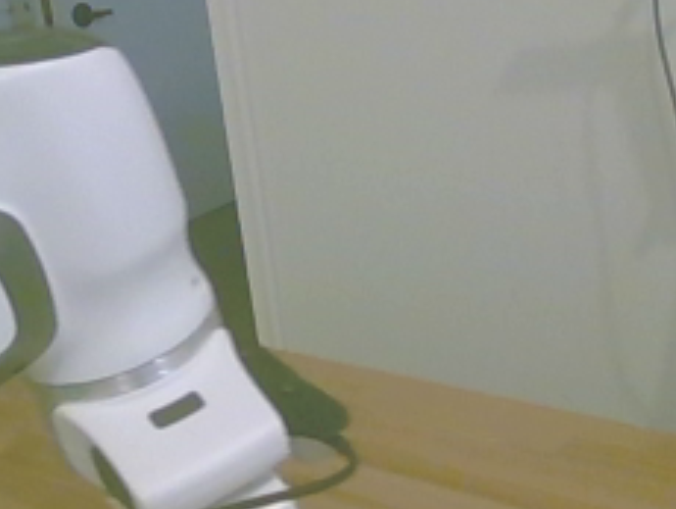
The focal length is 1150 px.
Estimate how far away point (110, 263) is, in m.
0.44
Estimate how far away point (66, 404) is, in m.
0.46
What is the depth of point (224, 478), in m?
0.43
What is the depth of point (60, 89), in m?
0.42
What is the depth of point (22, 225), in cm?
41.6
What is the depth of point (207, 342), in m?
0.47
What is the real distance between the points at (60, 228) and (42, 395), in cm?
8.2
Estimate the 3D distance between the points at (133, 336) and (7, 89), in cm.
10.8
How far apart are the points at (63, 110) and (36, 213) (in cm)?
3.9
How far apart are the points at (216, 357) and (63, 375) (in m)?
0.06
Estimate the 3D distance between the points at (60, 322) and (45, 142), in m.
0.07
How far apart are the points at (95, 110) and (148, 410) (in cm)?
12.0
